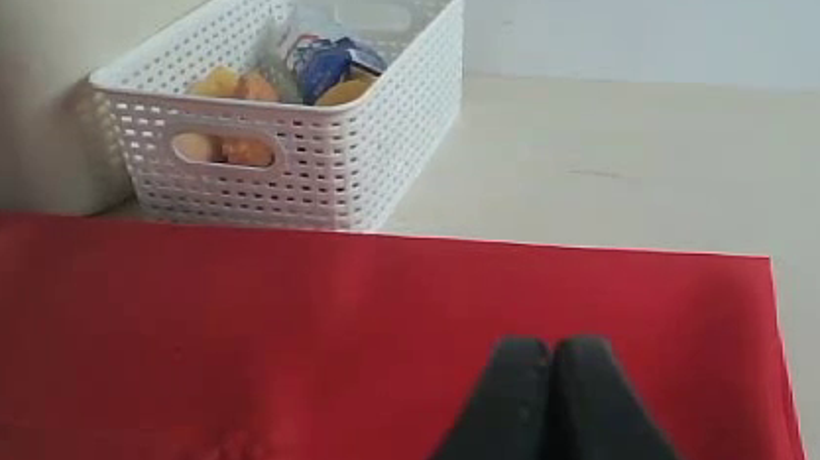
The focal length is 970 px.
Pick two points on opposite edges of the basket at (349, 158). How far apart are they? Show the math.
Actual size ≈ 22.6 cm
Edge pixels: (94, 85), (460, 106)
Apparent size = √((460 - 94)² + (106 - 85)²) = 367 px
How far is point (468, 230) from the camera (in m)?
0.529
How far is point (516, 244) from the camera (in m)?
0.495
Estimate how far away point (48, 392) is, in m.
0.401
